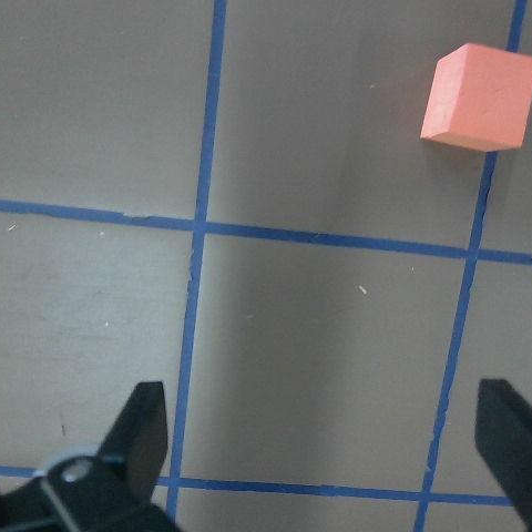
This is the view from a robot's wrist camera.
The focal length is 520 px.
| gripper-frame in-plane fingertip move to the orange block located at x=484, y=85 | right by 129 mm, up by 120 mm |
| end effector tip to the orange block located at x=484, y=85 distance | 304 mm |
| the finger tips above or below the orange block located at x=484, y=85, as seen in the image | below |
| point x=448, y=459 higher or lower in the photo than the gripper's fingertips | lower |
